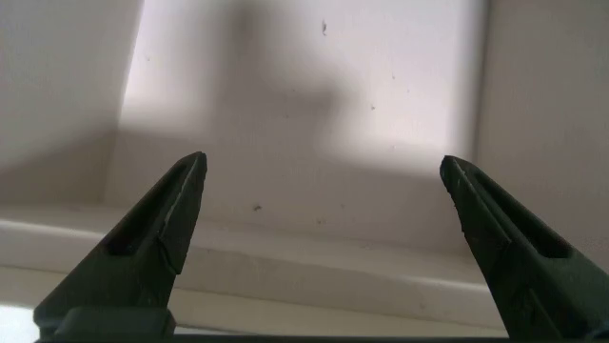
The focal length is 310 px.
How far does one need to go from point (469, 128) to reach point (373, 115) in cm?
8.0

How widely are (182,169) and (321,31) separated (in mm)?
180

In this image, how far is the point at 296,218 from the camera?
9.57 inches

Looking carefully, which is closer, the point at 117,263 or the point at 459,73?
the point at 117,263

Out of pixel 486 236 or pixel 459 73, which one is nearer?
pixel 486 236

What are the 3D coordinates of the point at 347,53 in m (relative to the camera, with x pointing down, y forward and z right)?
(-0.091, 0.241, 0.035)

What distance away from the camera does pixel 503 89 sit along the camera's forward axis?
0.755 feet

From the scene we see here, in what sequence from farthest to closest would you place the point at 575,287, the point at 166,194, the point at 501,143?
the point at 501,143, the point at 166,194, the point at 575,287

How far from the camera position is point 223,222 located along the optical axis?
0.809 ft

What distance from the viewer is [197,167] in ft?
0.371

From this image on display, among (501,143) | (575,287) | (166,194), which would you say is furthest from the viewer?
(501,143)

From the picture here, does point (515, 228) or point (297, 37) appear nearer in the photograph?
point (515, 228)

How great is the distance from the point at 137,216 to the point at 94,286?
0.074ft

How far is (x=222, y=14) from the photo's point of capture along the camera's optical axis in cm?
24.0

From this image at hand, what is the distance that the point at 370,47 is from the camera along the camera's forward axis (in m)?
0.243

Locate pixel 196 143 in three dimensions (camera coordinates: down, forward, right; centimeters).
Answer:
(-2.1, 23.7, -8.1)

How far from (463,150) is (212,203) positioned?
0.205 meters

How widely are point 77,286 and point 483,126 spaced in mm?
270

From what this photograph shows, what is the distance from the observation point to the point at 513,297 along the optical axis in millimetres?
85

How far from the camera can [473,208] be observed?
0.334 ft

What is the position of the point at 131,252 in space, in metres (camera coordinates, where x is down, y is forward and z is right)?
(0.021, 0.080, -0.044)

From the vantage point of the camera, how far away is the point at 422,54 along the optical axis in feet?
0.804

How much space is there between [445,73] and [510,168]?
0.087 metres
